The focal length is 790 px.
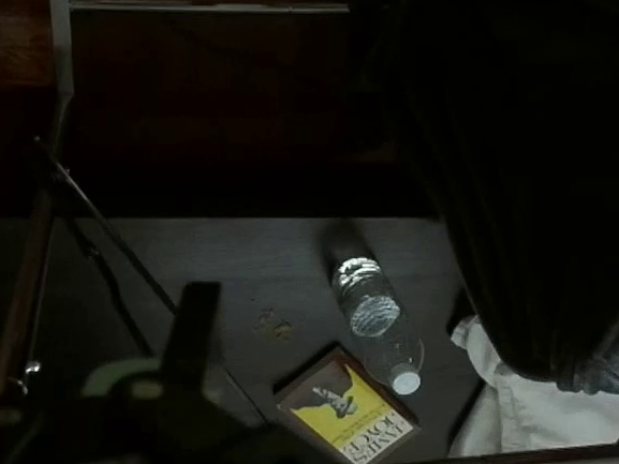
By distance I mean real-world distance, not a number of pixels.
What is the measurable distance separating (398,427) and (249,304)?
0.262 metres

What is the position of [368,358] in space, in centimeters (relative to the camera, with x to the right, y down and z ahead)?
(6.0, 13.1, 81.9)

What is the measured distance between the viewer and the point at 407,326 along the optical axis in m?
0.810

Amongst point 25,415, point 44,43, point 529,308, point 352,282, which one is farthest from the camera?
point 44,43

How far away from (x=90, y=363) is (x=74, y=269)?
12.5 cm

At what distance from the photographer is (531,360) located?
756mm

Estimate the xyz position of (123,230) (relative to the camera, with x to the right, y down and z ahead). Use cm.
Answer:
(-19.4, -0.1, 81.6)

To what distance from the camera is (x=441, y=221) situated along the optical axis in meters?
0.884

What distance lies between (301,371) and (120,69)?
0.543 metres

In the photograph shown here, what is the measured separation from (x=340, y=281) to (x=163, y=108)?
1.607 feet

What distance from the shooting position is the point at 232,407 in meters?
0.947

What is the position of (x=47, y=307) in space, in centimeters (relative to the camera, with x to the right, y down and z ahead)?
(-28.2, 8.1, 83.8)

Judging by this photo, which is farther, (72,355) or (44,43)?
(44,43)

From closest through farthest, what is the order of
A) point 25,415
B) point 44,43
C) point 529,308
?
1. point 25,415
2. point 529,308
3. point 44,43

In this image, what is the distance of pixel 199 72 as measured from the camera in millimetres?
1193

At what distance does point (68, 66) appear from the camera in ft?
3.395

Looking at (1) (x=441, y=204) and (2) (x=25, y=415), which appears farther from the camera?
(1) (x=441, y=204)

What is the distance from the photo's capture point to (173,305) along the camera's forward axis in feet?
2.632

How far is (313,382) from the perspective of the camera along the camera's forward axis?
3.071ft

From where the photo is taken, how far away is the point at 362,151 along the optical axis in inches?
51.38

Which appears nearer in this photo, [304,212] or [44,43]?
[304,212]

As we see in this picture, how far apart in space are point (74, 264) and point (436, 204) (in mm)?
402
